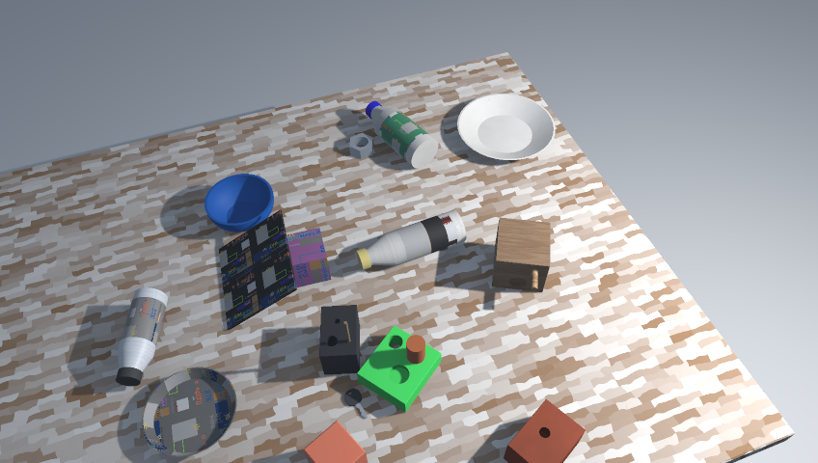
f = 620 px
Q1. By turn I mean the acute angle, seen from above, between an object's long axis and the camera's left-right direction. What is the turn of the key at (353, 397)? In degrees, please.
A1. 56

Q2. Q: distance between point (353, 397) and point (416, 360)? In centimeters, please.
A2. 9.5

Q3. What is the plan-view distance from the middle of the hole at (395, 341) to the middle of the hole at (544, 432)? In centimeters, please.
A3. 21.9

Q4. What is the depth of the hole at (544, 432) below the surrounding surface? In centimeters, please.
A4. 1.4

